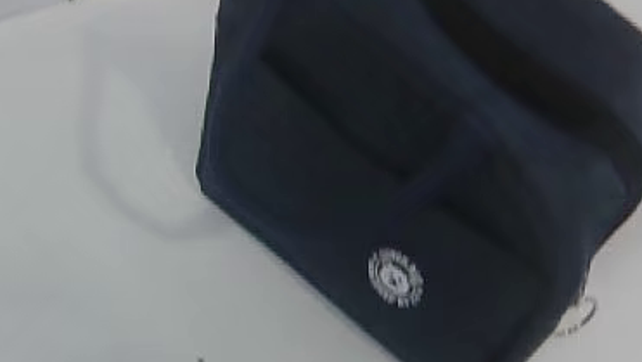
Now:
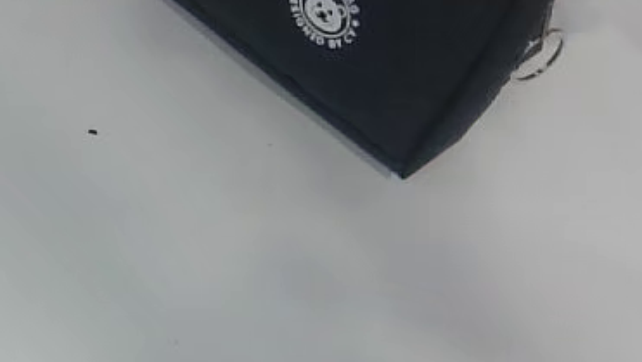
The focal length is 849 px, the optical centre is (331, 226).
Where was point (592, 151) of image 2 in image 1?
out of view
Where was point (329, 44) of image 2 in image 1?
[398, 303]
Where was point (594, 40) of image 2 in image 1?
[629, 289]
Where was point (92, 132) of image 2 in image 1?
out of view
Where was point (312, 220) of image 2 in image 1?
out of view
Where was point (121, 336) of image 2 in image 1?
out of view
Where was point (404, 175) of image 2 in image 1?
out of view
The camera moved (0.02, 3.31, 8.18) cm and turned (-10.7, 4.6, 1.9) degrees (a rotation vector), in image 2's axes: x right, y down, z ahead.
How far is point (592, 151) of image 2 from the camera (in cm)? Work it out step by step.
Same point in image 1: out of view, so can't triangulate
Estimated depth: about 43.6 cm
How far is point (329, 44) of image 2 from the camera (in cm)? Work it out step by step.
Same point in image 1: (398, 303)
Lens distortion: small
With the camera's turn undone = (398, 303) rotated by (10.7, -4.6, -1.9) degrees = (329, 143)
Disparity in y = 143 - 44 = 99 px
Pixels from centre = 143 - 226 = -83 px
Depth = (focal length * move down - pixels from centre * move ahead) / disparity = (849 * 3.31 - (-83) * 8.18) / 99 = (2810.19 - (-678.94)) / 99 = 3489.13 / 99 = 35.2 cm
